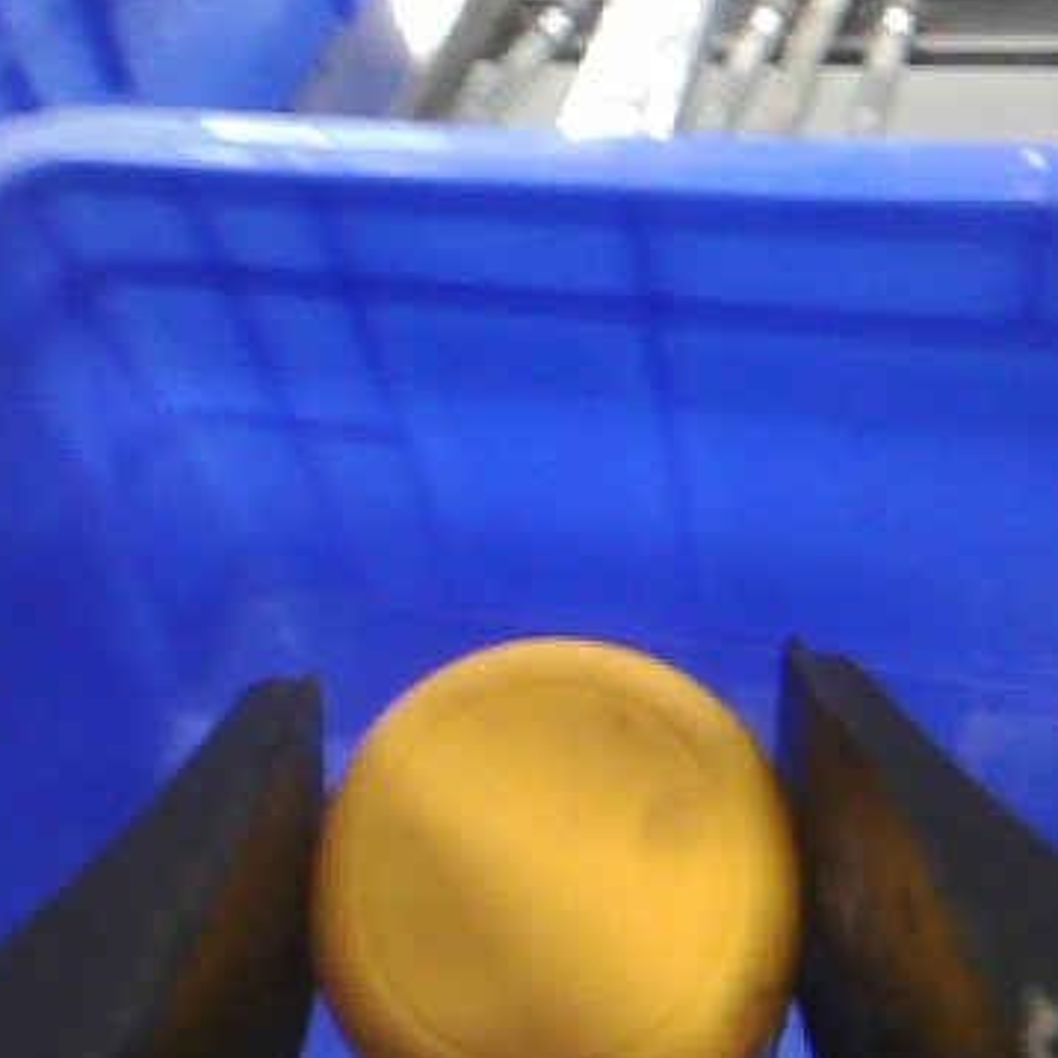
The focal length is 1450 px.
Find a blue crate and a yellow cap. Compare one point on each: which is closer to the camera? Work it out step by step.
Blue crate: at (181, 406), depth ≈ 34.7 cm
Yellow cap: at (562, 885), depth ≈ 10.7 cm
Depths: 10.7 < 34.7
Closer: yellow cap
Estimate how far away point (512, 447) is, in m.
0.328
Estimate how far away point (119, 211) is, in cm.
30.4
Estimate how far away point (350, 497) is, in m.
0.361
